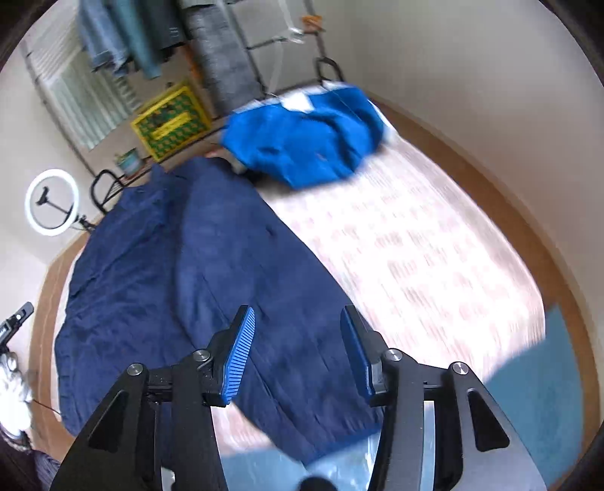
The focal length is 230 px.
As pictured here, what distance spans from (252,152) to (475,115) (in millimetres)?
828

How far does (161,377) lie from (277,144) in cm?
36.0

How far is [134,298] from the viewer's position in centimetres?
31.7

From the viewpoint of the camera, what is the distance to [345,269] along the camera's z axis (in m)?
0.263

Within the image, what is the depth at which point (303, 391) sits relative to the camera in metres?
0.195

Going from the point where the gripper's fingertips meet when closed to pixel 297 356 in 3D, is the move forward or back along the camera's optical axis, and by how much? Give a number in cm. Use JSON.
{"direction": "forward", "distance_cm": 8.9}

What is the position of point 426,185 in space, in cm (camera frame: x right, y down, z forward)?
(19.7, -10.2, 30.6)

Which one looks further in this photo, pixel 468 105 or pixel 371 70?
pixel 371 70

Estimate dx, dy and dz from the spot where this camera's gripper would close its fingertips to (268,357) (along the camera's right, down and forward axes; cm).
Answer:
(-3.1, 7.3, 9.4)

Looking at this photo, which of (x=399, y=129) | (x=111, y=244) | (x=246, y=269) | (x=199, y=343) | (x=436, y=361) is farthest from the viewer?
(x=399, y=129)

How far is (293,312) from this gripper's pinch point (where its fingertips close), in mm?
121

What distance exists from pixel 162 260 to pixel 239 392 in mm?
252

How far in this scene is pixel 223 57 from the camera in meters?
0.605

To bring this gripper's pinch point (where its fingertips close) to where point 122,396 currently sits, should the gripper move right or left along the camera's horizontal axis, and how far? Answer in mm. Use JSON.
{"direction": "left", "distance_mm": 58}

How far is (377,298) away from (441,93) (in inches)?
38.54

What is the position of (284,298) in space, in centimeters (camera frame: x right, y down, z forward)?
(-1.4, 5.2, 25.9)

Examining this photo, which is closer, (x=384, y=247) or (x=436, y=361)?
(x=436, y=361)

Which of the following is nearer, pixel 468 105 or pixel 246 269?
pixel 246 269

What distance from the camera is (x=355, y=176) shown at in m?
0.352

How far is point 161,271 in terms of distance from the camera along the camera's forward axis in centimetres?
32.9

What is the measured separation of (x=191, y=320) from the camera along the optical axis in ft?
0.833

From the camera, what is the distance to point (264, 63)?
40.36 inches

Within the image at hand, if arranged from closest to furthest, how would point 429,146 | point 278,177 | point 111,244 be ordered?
point 278,177 < point 111,244 < point 429,146

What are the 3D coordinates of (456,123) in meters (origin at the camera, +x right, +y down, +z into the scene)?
(0.657, -0.530, 0.685)

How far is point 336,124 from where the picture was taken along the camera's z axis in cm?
34.9

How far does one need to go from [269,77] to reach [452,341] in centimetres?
149.1

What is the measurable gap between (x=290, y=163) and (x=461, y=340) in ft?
1.105
